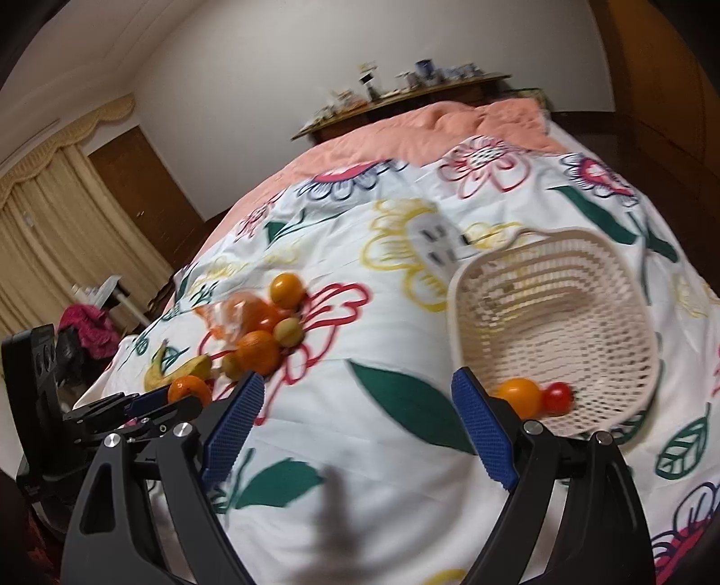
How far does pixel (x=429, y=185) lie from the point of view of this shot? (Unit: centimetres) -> 44.7
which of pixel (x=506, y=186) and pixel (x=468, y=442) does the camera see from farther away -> pixel (x=506, y=186)
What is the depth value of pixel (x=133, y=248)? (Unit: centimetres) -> 246.0
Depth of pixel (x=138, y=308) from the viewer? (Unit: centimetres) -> 253.3
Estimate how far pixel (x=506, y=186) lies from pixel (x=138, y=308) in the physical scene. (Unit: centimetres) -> 357.6
